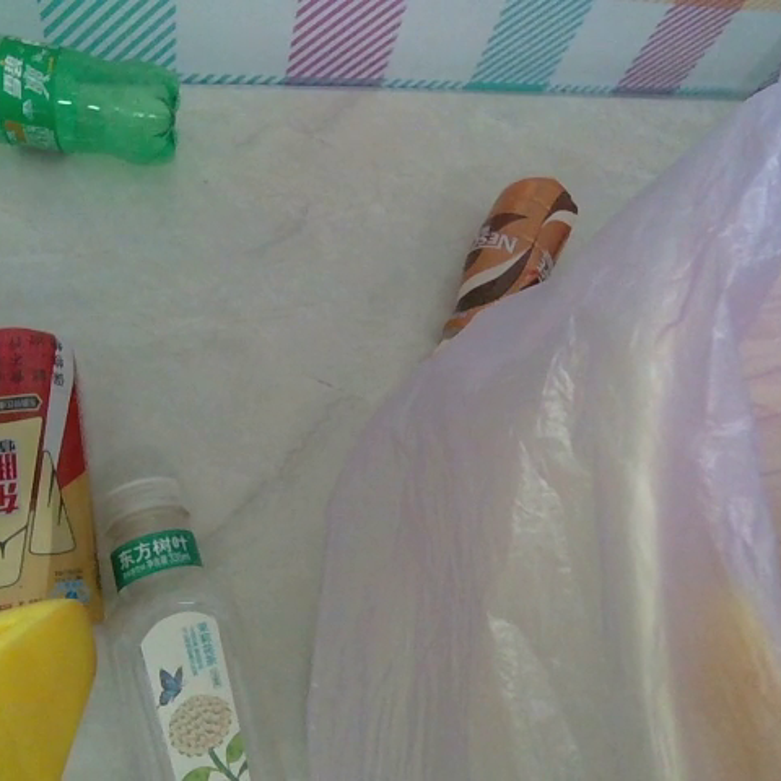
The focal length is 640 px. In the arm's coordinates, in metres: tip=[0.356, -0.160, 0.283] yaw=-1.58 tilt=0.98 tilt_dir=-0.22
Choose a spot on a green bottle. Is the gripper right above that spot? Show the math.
Green bottle: pixel (39, 96)
Where the gripper would land: (239, 700)
Error right in the image ≈ -0.145 m
Error up in the image ≈ 0.317 m
Image right, in the arm's axes = (cos(yaw), sin(yaw)) = (cos(-1.58), sin(-1.58)) = (-0.009, -1.000)
Image up, in the arm's axes = (-sin(yaw), cos(yaw)) = (1.000, -0.009)
Move = error right × image right + error up × image up = -0.145 × (-0.009, -1.000) + 0.317 × (1.000, -0.009) = (0.318, 0.142) m
Target = tip + move = (0.356, -0.160) + (0.318, 0.142) = (0.674, -0.018) m
Distance to move = √(0.318² + 0.142²) = 0.348 m
Lined up (within 0.02 m)? 0.348 ≥ 0.02, so no
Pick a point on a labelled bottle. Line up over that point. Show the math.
Labelled bottle: pixel (187, 700)
Where the gripper would land: (239, 700)
Error right in the image ≈ -0.021 m
Error up in the image ≈ 0.000 m
Image right, in the arm's axes = (cos(yaw), sin(yaw)) = (cos(-1.58), sin(-1.58)) = (-0.009, -1.000)
Image up, in the arm's axes = (-sin(yaw), cos(yaw)) = (1.000, -0.009)
Move = error right × image right + error up × image up = -0.021 × (-0.009, -1.000) + 0.000 × (1.000, -0.009) = (0.000, 0.021) m
Target = tip + move = (0.356, -0.160) + (0.000, 0.021) = (0.356, -0.139) m
Distance to move = √(0.000² + 0.021²) = 0.021 m
Lined up before moving (within 0.02 m)? 0.021 ≥ 0.02, so no
